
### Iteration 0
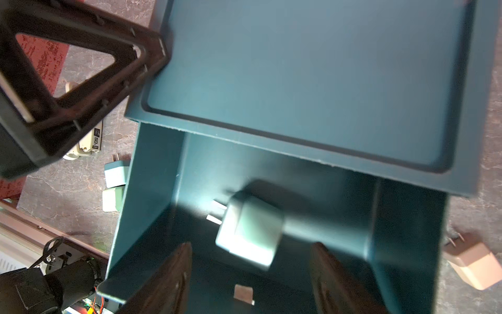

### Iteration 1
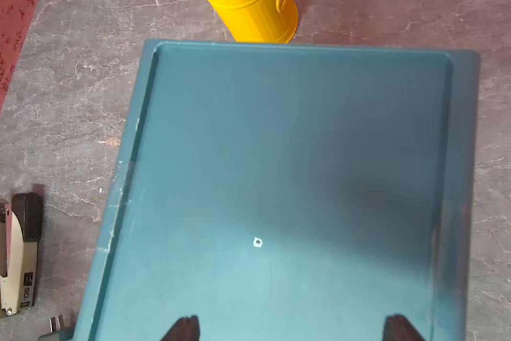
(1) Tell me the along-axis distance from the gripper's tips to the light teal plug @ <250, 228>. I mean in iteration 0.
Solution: About 3.4 cm
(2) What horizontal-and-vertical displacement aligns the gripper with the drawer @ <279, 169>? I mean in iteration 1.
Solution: 0.5 cm to the left, 0.8 cm up
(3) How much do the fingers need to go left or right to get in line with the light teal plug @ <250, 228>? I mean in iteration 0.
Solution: 0.1 cm to the right
